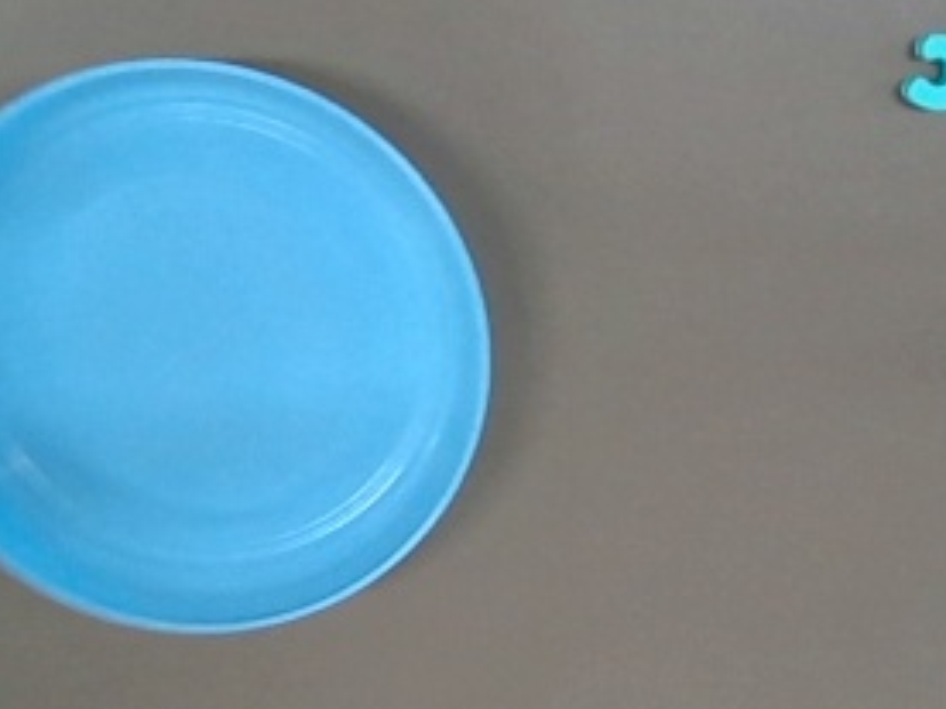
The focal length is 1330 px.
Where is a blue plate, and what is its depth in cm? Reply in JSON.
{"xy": [190, 330], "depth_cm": 45.8}
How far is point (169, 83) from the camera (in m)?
0.430
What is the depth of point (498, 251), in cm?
45.8
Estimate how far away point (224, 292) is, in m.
0.455
